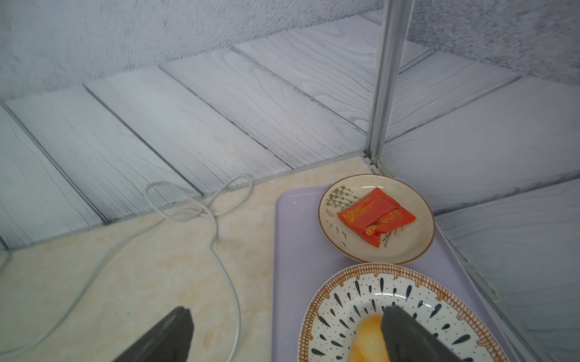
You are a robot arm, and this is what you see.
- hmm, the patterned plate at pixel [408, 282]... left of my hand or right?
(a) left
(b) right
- (b)
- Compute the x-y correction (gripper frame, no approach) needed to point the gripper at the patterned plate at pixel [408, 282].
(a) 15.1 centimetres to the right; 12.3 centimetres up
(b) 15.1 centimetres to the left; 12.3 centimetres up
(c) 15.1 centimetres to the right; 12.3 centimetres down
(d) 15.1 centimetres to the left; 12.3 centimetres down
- (c)
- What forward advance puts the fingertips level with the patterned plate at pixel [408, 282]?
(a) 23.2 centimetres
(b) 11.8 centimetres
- (b)
